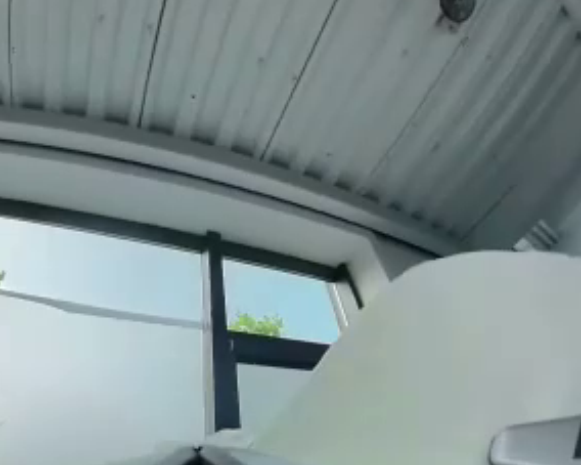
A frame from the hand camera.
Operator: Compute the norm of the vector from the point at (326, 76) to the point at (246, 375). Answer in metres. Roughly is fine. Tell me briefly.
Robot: Around 1.5 m.
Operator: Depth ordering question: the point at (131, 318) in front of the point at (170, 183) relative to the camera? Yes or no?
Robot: yes
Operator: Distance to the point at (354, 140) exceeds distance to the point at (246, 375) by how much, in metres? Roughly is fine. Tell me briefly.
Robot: Something like 0.7 m.
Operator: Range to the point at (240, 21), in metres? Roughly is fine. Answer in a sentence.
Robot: The depth is 1.3 m.
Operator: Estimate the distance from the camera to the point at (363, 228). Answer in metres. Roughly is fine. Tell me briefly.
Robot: 2.1 m, roughly.
